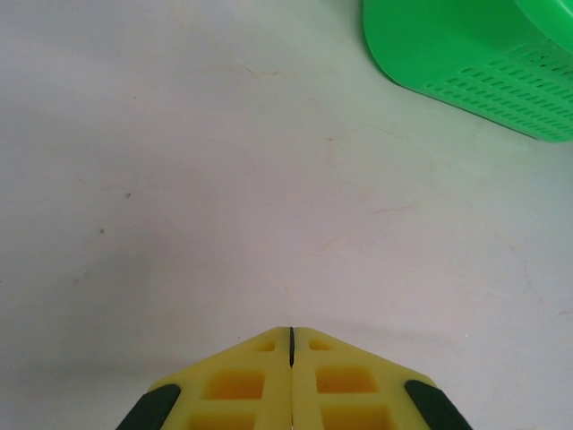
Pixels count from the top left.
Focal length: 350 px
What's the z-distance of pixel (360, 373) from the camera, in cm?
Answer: 7.1
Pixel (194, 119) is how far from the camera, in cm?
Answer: 15.0
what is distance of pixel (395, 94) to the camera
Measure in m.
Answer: 0.208
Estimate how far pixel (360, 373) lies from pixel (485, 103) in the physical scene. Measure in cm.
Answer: 19.3
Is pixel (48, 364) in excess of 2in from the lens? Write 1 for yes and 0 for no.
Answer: 1
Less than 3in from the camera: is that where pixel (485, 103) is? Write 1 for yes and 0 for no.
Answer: 0
